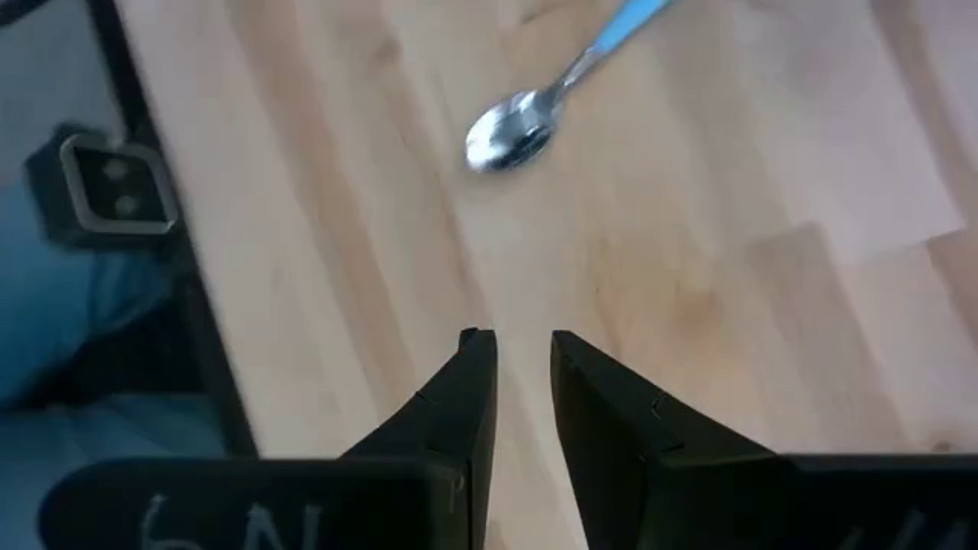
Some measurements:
does the gripper's pointing line pass within 20mm of the silver spoon
Answer in JSON.
=> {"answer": false}
How much reach is still needed along the approach axis to get level with the silver spoon in millimeters? Answer in JSON.
=> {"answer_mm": 121}
